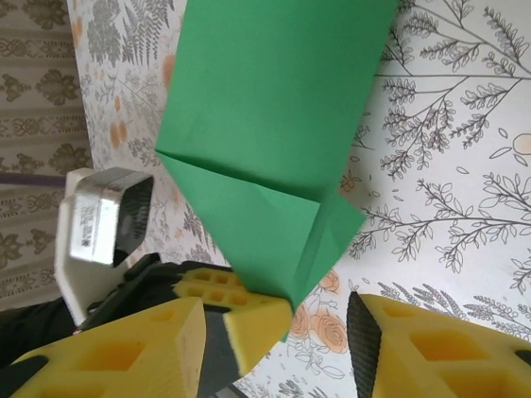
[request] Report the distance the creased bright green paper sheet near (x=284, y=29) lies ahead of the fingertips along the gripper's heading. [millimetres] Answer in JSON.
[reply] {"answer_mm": 101}
